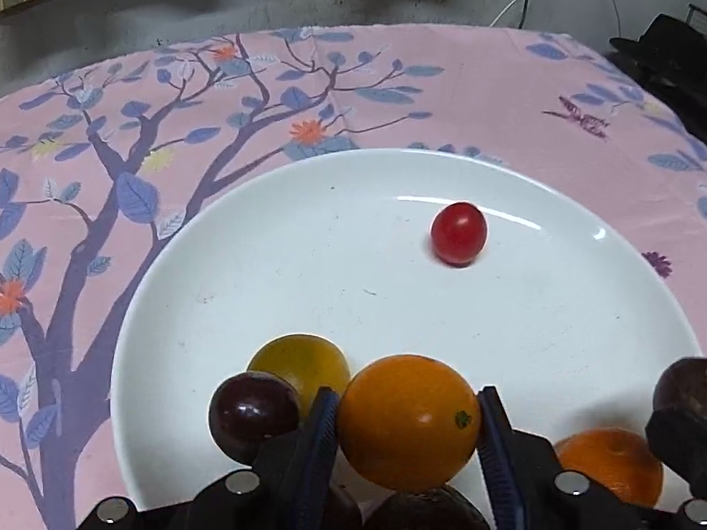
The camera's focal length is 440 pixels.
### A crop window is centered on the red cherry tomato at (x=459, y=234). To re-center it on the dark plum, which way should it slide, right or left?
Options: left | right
left

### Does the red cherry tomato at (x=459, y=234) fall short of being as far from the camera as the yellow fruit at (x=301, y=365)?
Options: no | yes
no

